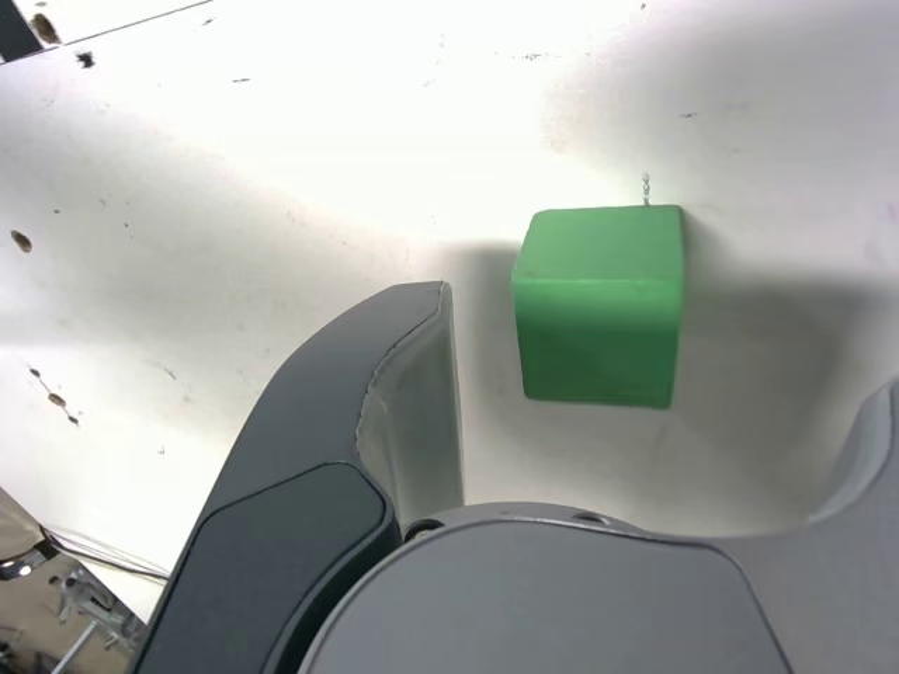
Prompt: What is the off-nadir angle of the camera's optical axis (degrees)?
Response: 41°

